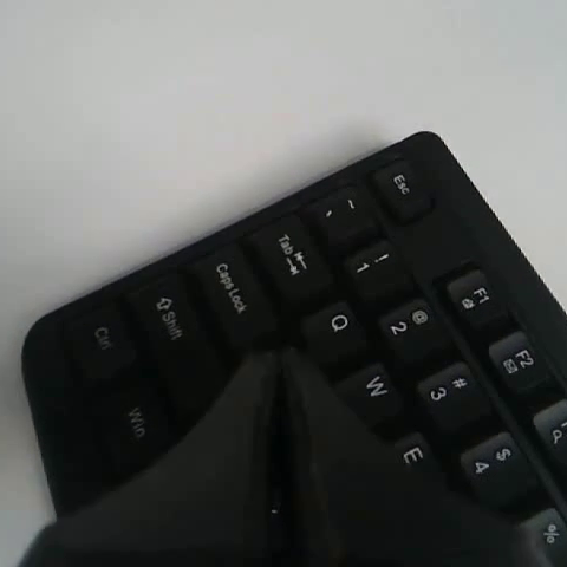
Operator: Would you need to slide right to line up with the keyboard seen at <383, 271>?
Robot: Yep.
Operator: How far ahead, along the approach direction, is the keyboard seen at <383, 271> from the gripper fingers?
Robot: 1.8 in.
